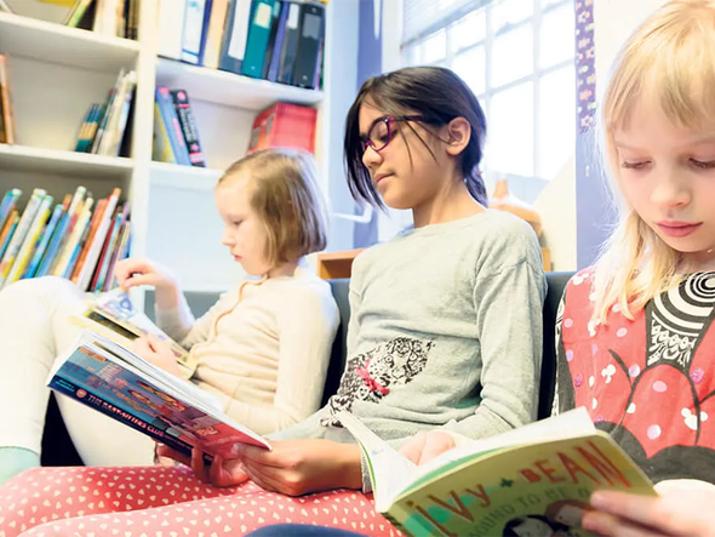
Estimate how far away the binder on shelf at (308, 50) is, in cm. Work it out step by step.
Edges: (314, 2), (304, 88)
Real size ≈ 29.7 cm
Size in pixels = √((314 − 304)² + (88 − 2)²) = 87 px
Focal length ≈ 660 px
Depth = focal length × real size ÷ size in pixels = 660 × 29.7 ÷ 87 = 225.3 cm
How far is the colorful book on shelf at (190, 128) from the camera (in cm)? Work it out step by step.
Edges: (177, 89), (200, 167)
Real size ≈ 26.5 cm
Size in pixels = √((200 − 177)² + (167 − 89)²) = 81 px
Depth = focal length × real size ÷ size in pixels = 660 × 26.5 ÷ 81 = 215.9 cm
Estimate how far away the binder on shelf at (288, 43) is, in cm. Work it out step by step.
Edges: (297, 2), (284, 83)
Real size ≈ 28.1 cm
Size in pixels = √((297 − 284)² + (83 − 2)²) = 82 px
Depth = focal length × real size ÷ size in pixels = 660 × 28.1 ÷ 82 = 226.2 cm
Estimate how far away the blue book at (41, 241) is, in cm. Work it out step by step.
Edges: (61, 203), (27, 278)
Real size ≈ 22.6 cm
Size in pixels = √((61 − 27)² + (278 − 203)²) = 82 px
Depth = focal length × real size ÷ size in pixels = 660 × 22.6 ÷ 82 = 181.9 cm
